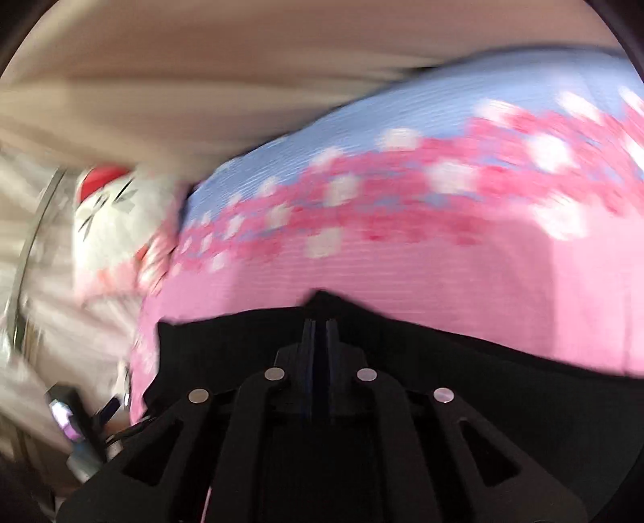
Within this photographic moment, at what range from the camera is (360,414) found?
2.47 inches

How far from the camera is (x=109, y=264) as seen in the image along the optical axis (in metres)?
0.420

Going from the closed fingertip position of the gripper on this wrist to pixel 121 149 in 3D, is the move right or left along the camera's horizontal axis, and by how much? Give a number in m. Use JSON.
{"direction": "left", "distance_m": 0.345}

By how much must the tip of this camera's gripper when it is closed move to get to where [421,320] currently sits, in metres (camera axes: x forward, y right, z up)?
(0.030, 0.071, -0.002)

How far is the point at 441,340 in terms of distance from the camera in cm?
14.4

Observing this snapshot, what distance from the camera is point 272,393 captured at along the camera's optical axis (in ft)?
0.229

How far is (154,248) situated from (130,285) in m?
0.108

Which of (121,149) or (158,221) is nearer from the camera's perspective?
(121,149)

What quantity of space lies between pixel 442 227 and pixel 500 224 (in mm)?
46

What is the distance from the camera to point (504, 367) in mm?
113

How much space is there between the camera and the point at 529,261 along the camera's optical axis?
125 mm

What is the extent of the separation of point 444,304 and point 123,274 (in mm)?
599

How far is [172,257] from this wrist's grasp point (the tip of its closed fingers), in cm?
49.7

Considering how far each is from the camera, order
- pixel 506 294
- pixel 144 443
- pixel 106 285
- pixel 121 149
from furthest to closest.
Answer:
pixel 106 285 > pixel 121 149 > pixel 506 294 > pixel 144 443

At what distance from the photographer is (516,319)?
0.399 feet

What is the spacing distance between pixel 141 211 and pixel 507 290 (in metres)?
0.636

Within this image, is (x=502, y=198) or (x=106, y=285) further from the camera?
(x=106, y=285)

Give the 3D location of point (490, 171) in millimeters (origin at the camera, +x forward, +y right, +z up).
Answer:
(152, 139, 75)

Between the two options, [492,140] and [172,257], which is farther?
[172,257]

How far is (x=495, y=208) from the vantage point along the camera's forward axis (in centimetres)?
14.2

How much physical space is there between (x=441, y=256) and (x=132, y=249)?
57.4cm

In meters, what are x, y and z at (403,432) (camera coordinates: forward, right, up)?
(0.050, 0.022, -0.043)

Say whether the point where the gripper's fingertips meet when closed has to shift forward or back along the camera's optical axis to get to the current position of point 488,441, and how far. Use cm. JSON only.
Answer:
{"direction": "back", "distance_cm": 8.7}

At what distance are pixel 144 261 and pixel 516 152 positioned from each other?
0.649 metres

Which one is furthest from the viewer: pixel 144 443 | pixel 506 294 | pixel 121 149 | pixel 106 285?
pixel 106 285

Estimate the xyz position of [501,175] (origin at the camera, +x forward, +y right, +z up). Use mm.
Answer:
(146, 146, 71)

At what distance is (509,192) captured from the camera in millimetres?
139
